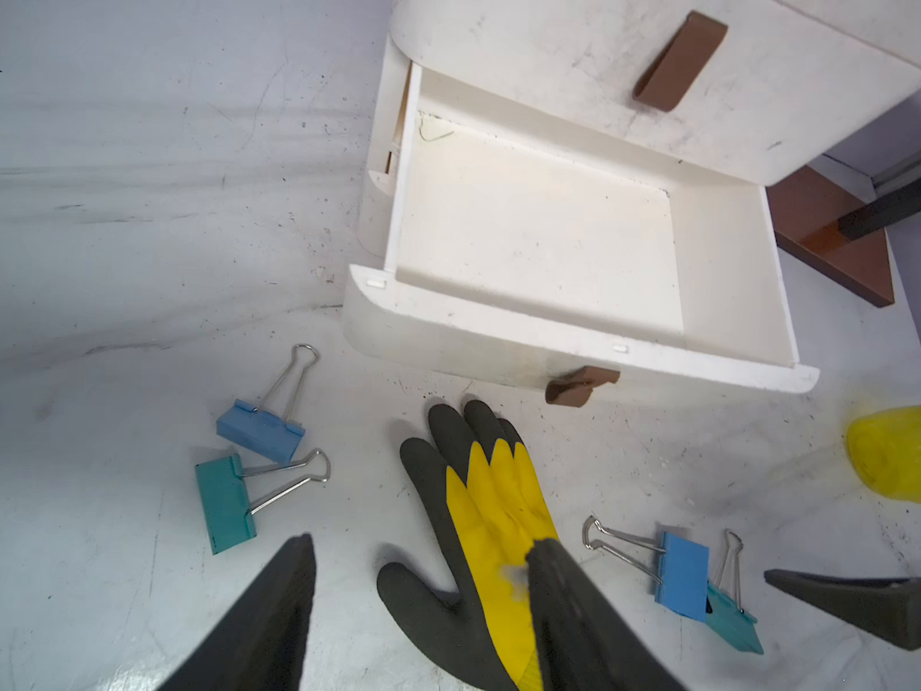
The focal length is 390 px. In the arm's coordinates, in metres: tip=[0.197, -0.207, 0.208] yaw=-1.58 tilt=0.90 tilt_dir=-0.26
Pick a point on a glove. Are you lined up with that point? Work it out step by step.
Glove: at (476, 483)
Where the gripper would land if lowered straight down: (343, 527)
Gap right in the image ≈ 0.088 m
Gap up in the image ≈ 0.027 m
Image right, in the arm's axes = (cos(yaw), sin(yaw)) = (cos(-1.58), sin(-1.58)) = (-0.009, -1.000)
Image up, in the arm's axes = (-sin(yaw), cos(yaw)) = (1.000, -0.009)
Move = gap right × image right + gap up × image up = 0.088 × (-0.009, -1.000) + 0.027 × (1.000, -0.009) = (0.026, -0.088) m
New position = tip + move = (0.197, -0.207) + (0.026, -0.088) = (0.223, -0.295) m
Distance to move = √(0.026² + (-0.088)²) = 0.092 m
Lined up (within 0.02 m)? 0.092 ≥ 0.02, so no
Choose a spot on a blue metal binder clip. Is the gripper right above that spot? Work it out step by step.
Blue metal binder clip: at (684, 557)
Where the gripper would land if lowered straight down: (343, 527)
Gap right in the image ≈ 0.265 m
Gap up in the image ≈ -0.023 m
Image right, in the arm's axes = (cos(yaw), sin(yaw)) = (cos(-1.58), sin(-1.58)) = (-0.009, -1.000)
Image up, in the arm's axes = (-sin(yaw), cos(yaw)) = (1.000, -0.009)
Move = gap right × image right + gap up × image up = 0.265 × (-0.009, -1.000) + (-0.023) × (1.000, -0.009) = (-0.025, -0.265) m
New position = tip + move = (0.197, -0.207) + (-0.025, -0.265) = (0.172, -0.472) m
Distance to move = √((-0.025)² + (-0.265)²) = 0.266 m
Lined up (within 0.02 m)? 0.266 ≥ 0.02, so no
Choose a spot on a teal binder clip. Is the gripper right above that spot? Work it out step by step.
Teal binder clip: at (730, 620)
Where the gripper would land if lowered straight down: (343, 527)
Gap right in the image ≈ 0.300 m
Gap up in the image ≈ -0.064 m
Image right, in the arm's axes = (cos(yaw), sin(yaw)) = (cos(-1.58), sin(-1.58)) = (-0.009, -1.000)
Image up, in the arm's axes = (-sin(yaw), cos(yaw)) = (1.000, -0.009)
Move = gap right × image right + gap up × image up = 0.300 × (-0.009, -1.000) + (-0.064) × (1.000, -0.009) = (-0.067, -0.299) m
New position = tip + move = (0.197, -0.207) + (-0.067, -0.299) = (0.130, -0.506) m
Distance to move = √((-0.067)² + (-0.299)²) = 0.306 m
Lined up (within 0.02 m)? 0.306 ≥ 0.02, so no
